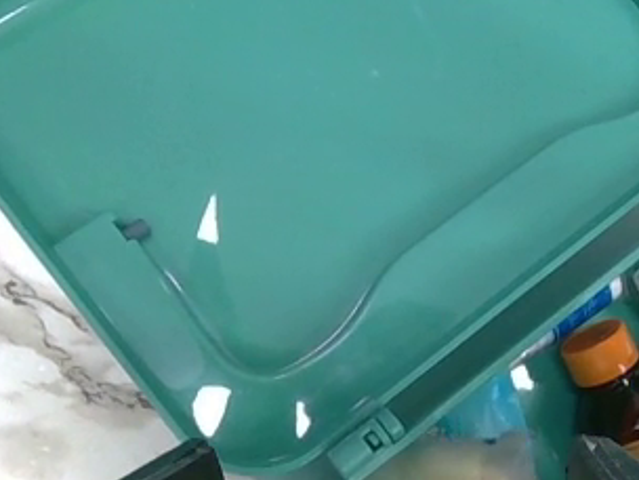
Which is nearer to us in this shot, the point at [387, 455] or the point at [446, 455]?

The point at [387, 455].

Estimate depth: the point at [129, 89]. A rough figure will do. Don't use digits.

Two hundred forty-nine millimetres.

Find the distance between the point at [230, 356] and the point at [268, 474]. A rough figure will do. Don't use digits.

Thirty-seven millimetres.

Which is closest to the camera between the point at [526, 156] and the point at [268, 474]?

The point at [268, 474].

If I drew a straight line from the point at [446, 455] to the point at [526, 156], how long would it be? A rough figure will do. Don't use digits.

Ninety-four millimetres.

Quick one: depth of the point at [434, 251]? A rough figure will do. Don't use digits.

Two hundred thirty millimetres.

